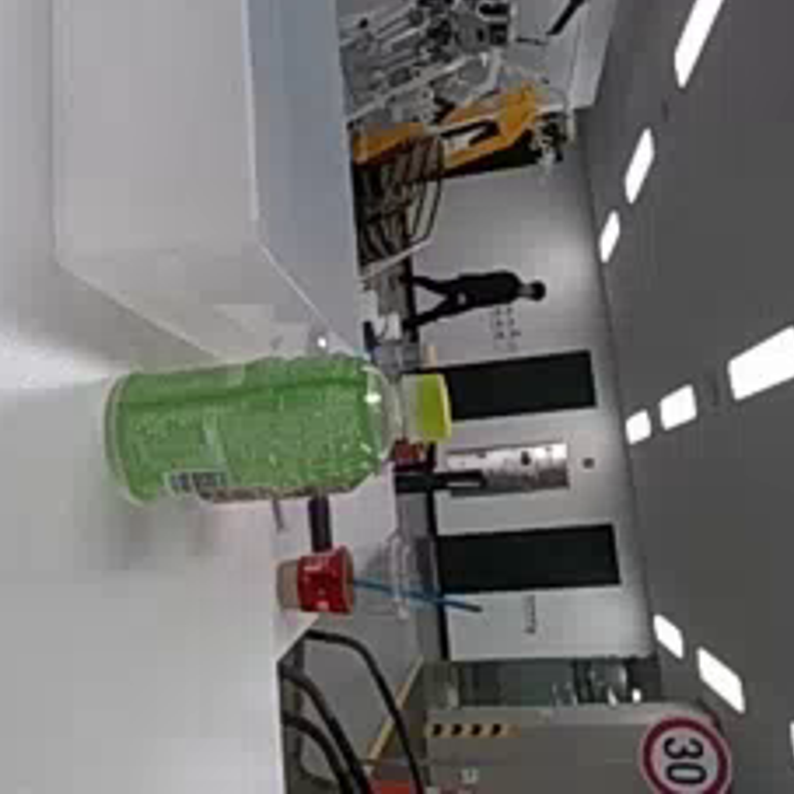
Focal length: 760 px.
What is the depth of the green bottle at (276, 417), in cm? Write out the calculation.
Physical size ≈ 6.7 cm
Endpoints: (272, 358), (283, 494)
Size in pixels = √((283 − 272)² + (494 − 358)²) = 136 px
Distance = focal length × physical size ÷ size in pixels = 760 × 6.7 ÷ 136 = 37.4 cm
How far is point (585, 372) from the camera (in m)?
7.018
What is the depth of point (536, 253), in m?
7.148
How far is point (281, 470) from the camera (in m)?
0.367
